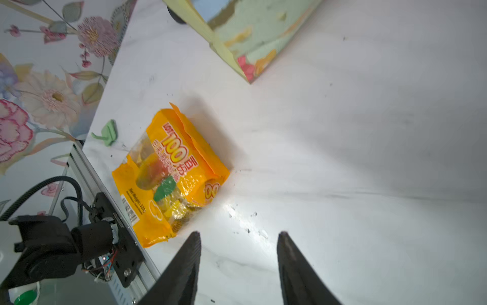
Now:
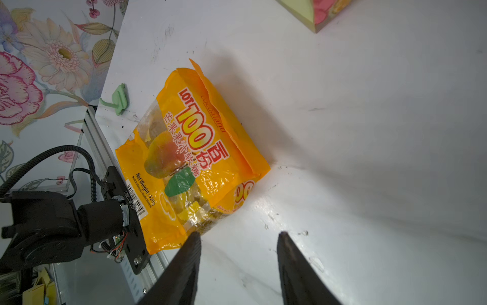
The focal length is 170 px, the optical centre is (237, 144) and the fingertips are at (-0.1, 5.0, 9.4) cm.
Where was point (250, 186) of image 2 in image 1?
[217, 187]
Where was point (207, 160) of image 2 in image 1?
[184, 169]
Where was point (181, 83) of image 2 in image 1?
[164, 119]
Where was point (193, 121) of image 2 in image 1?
[173, 144]
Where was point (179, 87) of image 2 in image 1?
[163, 121]
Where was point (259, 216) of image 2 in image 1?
[224, 209]
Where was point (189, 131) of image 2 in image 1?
[171, 151]
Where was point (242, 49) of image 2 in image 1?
[206, 93]
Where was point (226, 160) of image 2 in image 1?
[196, 167]
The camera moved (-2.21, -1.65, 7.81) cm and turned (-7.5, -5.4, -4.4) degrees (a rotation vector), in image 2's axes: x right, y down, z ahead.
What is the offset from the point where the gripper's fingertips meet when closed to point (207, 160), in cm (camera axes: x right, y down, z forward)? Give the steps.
Match in image 1: (184, 169)
Lens distortion: small, but non-square pixels can throw off triangulation
Estimated depth ≈ 14.6 cm
Right of the camera = (x - centre x) * depth / focal length = (207 - 237) * 14.6 / 170 = -2.6 cm
Down from the camera = (y - centre y) * depth / focal length = (160 - 144) * 14.6 / 170 = 1.4 cm
From the fingertips = (right, down, depth) - fingertips = (-2.6, 1.4, 14.6) - (-0.1, 5.0, 9.4) = (-2.5, -3.6, 5.2) cm
Between the fingers? no
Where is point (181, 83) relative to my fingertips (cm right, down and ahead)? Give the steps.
Match in image 1: (164, 119)
Lens distortion: small
With the camera's turn undone = (164, 119) rotated by (7.5, 5.4, 4.4) degrees = (183, 92)
Shift in y = 92 - 83 = 9 px, too small to triangulate
Estimated depth ≈ 16.9 cm
Right of the camera ≈ -5.4 cm
Down from the camera ≈ -5.7 cm
From the fingertips = (right, down, depth) - fingertips = (-5.4, -5.7, 16.9) - (-0.1, 5.0, 9.4) = (-5.3, -10.7, 7.5) cm
Between the fingers? no
